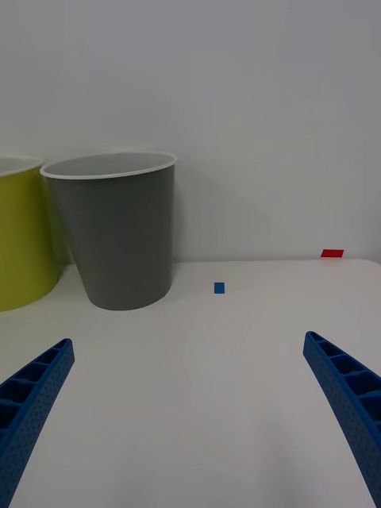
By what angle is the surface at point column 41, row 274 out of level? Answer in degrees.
88°
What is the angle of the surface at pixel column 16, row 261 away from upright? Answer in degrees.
4°
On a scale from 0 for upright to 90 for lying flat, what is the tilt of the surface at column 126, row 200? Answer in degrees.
11°
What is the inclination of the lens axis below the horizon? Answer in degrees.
27°
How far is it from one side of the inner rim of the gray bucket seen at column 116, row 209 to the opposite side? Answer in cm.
19.3 cm
